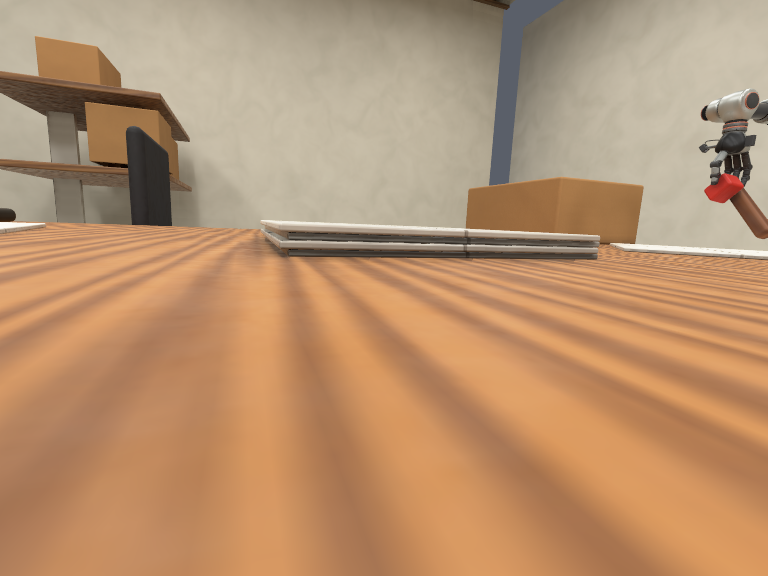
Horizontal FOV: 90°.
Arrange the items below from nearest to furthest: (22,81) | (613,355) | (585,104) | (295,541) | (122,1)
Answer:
(295,541) < (613,355) < (22,81) < (122,1) < (585,104)

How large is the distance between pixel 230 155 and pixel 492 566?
17.326 feet

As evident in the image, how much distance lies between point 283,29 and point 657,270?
5.392 metres

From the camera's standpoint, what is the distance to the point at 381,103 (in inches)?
205.39

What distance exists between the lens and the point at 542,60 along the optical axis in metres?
5.708

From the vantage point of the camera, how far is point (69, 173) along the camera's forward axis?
2842mm

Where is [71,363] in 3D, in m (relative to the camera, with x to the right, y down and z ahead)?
(-0.110, 0.027, 0.135)

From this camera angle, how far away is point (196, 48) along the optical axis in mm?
4385

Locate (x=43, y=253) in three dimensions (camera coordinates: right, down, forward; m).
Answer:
(-0.413, -0.042, 0.462)

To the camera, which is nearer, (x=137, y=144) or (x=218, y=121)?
(x=137, y=144)

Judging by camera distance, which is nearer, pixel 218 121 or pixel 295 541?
pixel 295 541

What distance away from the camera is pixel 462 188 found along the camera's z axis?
5.863m

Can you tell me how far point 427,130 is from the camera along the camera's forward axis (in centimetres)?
550.9

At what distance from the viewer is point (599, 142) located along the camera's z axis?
15.838 ft

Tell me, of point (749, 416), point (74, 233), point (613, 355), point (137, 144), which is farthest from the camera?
point (137, 144)

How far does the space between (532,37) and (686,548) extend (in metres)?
7.370

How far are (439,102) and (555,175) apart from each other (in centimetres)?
197.9

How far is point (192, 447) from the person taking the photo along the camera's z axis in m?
0.089

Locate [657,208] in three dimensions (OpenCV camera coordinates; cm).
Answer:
(298.8, -86.9, 416.9)

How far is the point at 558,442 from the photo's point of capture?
98mm

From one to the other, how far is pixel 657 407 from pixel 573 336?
79 mm

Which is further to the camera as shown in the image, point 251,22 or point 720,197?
point 251,22

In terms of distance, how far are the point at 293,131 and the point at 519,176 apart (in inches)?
142.97
